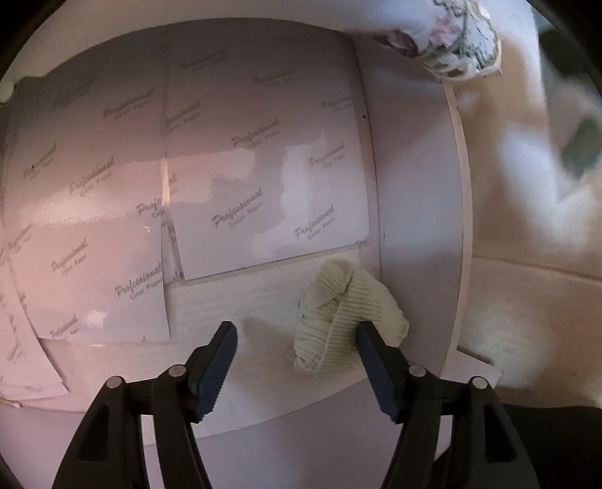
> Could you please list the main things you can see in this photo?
Gripper fingers, printed sheets, bunched-up ribbed cloth, floral-patterned object
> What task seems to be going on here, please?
Picking up or putting down an item
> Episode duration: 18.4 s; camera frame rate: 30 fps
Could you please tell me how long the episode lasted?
The episode lasted 18.4 seconds.
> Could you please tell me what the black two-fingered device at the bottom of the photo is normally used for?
It is normally used for grasping and moving objects.
> From the camera, how far is the spot at (109, 271)? Tell me briefly.
Estimated at 0.095 meters.
> What's the distance to the point located at (211, 293) from the camera position? Tell me briefly.
Close to 0.123 meters.
> What distance is the spot at (178, 249) from the camera at? Tell me briefly.
Close to 0.111 meters.
